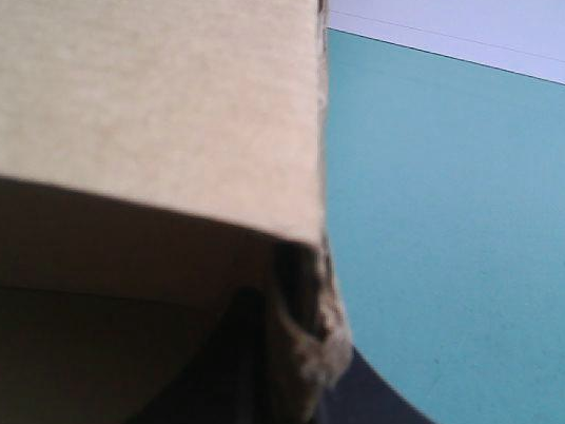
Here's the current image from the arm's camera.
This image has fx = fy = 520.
Query: Farther one, pixel x=491, y=394 or pixel x=517, y=180? Answer in JSON.
Result: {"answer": "pixel x=517, y=180"}
Query: Are the camera and pixel x=479, y=178 separated by more than 18cm? Answer in JSON.
Result: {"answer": true}
Query: what is distance of pixel x=347, y=72 to the camera
In centimeters, please. Answer in JSON.
Result: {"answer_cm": 43.0}
Query: Distance of pixel x=545, y=100 from the lens in centimeters? Answer in JSON.
Result: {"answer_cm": 43.6}
Query: What distance separates pixel x=410, y=104 from the camera in centimeters? Answer in JSON.
Result: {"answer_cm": 41.0}
Query: For this image, determine the depth of pixel x=436, y=184. In centimeters, please. Answer in JSON.
Result: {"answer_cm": 35.6}
Query: Estimate the distance that separates pixel x=479, y=178 and pixel x=545, y=100. In centimeters, please. Answer in JSON.
Result: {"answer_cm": 12.9}
